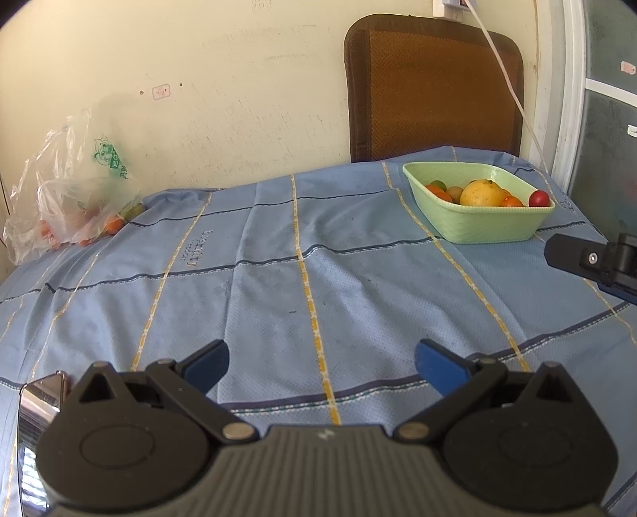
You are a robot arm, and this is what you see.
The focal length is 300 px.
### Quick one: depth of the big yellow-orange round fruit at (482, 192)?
30.1 cm.

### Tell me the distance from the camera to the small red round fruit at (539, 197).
27.9 cm.

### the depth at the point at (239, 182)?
51.1 cm.

